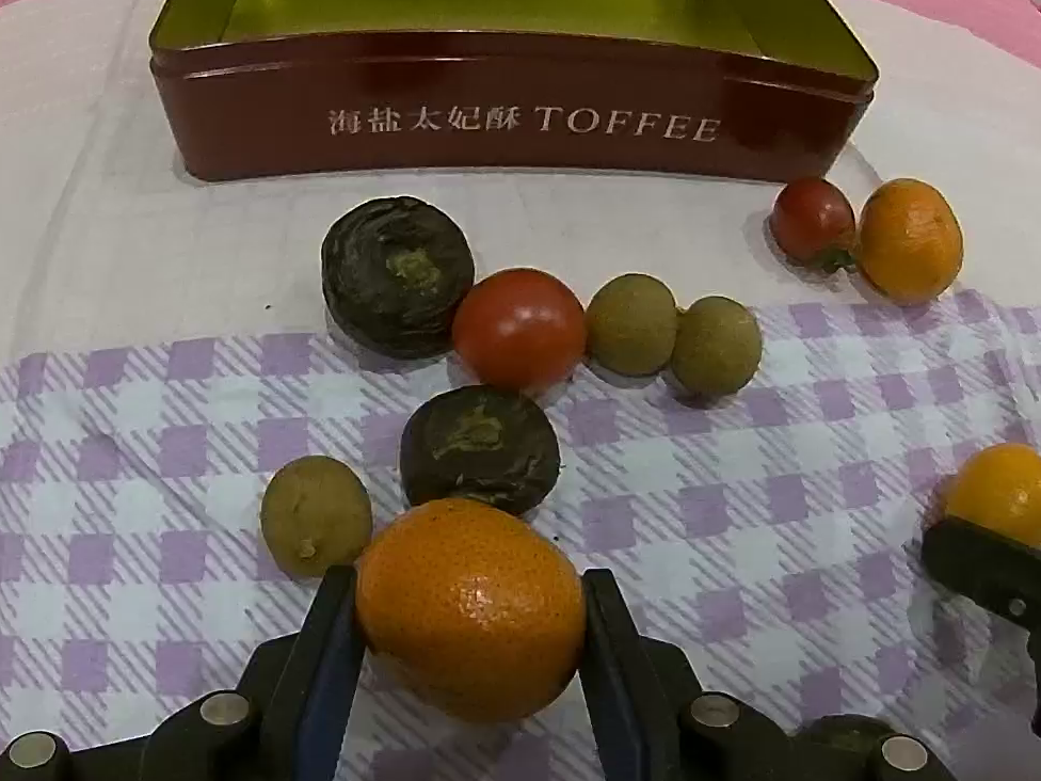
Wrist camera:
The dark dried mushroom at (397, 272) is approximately four centimetres in width.
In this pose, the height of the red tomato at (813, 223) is two centimetres.
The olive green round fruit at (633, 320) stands two centimetres high.
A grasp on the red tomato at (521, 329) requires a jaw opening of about three centimetres.
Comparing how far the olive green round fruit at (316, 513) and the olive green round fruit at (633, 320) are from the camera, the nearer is the olive green round fruit at (316, 513).
